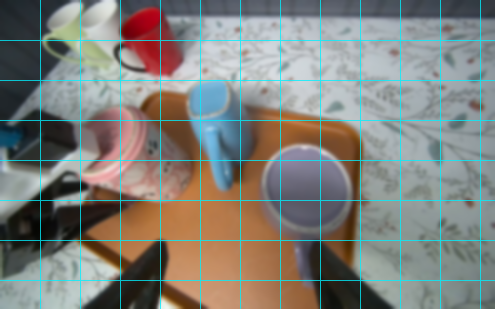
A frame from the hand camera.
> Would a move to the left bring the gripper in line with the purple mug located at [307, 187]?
nope
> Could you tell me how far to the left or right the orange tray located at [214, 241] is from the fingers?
3 cm left
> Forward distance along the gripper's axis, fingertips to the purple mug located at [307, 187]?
6 cm
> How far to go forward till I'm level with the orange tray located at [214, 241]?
9 cm
